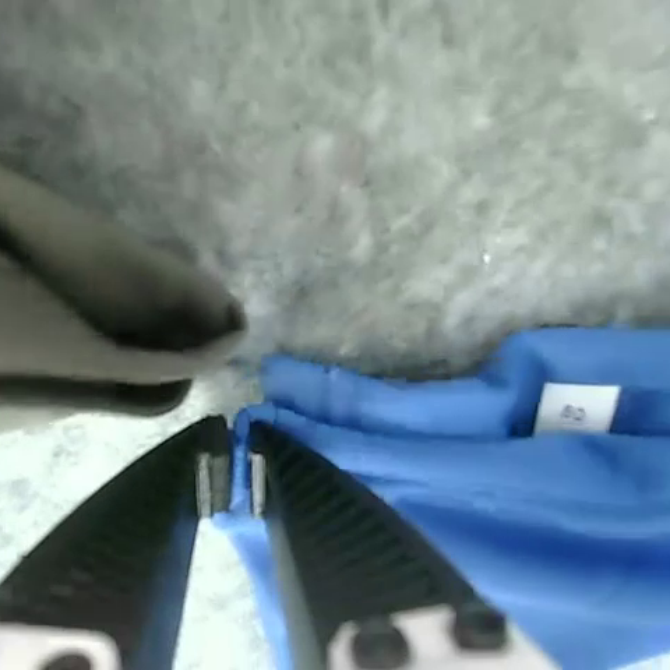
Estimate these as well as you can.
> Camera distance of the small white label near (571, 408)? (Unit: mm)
132
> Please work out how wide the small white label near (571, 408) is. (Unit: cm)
1.0
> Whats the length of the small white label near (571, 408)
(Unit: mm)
16
